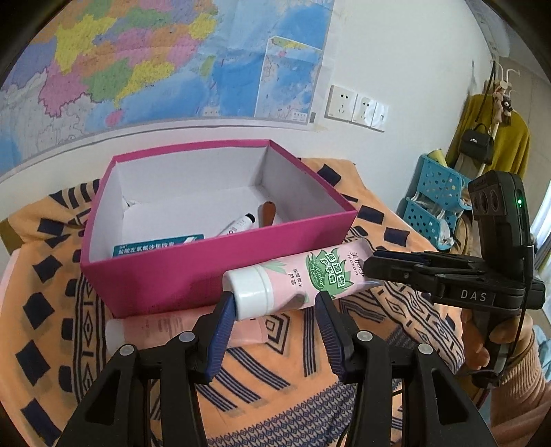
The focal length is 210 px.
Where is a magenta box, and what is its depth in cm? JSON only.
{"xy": [180, 189], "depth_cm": 35.3}
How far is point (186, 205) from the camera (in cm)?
34.7
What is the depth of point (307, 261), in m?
0.146
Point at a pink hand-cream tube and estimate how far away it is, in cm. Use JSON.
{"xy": [288, 283], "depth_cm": 12.8}
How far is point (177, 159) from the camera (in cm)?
31.1
